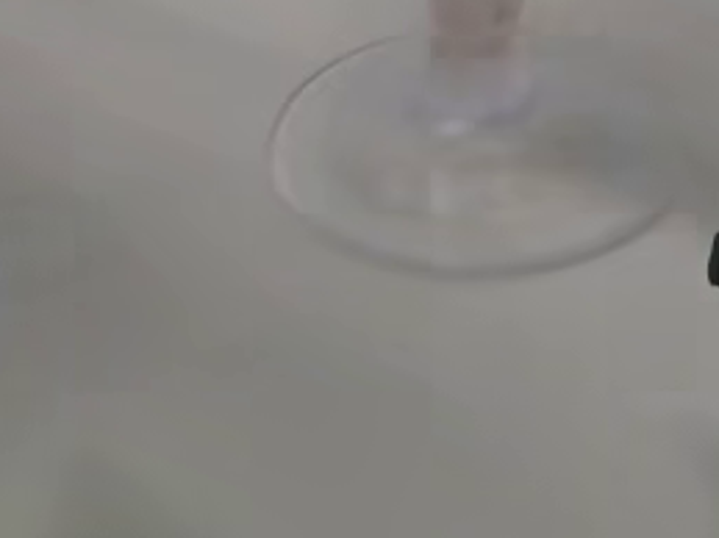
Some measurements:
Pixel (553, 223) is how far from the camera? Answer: roughly 17.8 cm
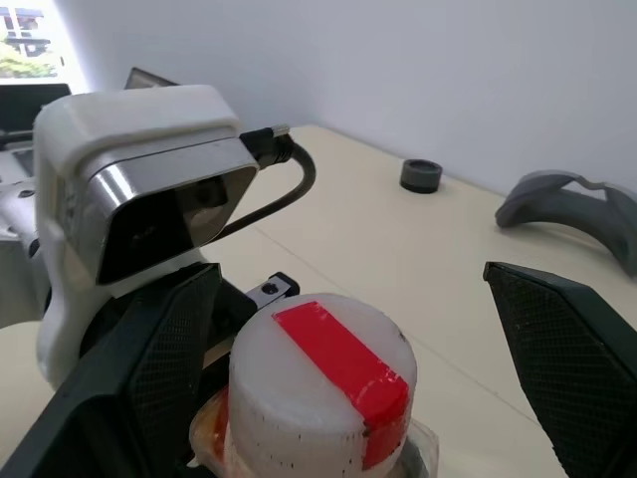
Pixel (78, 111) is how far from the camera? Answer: roughly 8.4 cm
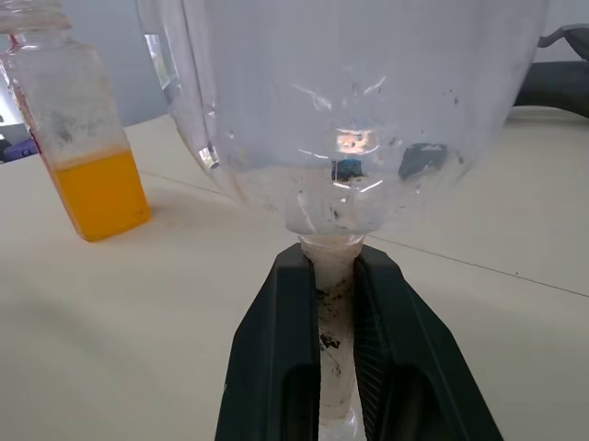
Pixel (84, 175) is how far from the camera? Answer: roughly 26.3 cm
